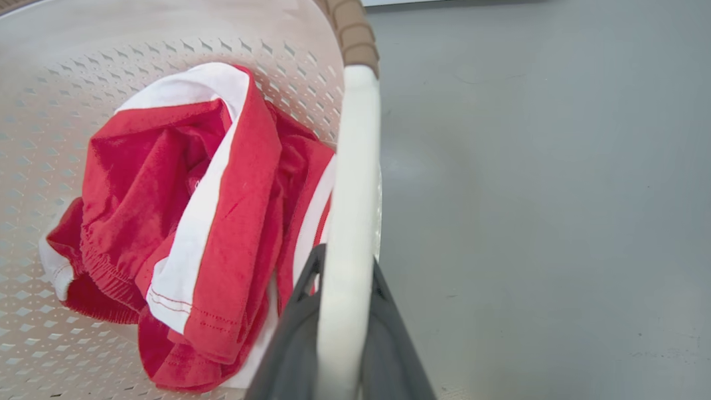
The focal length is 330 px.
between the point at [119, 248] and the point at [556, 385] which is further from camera point at [556, 385]
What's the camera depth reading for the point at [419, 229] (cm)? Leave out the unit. 23.4
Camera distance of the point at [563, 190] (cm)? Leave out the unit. 21.4
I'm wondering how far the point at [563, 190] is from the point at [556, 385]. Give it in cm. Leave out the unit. 11.8
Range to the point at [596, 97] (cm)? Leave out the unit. 22.0
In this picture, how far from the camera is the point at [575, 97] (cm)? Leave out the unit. 22.4
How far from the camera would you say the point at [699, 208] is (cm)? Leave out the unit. 19.4
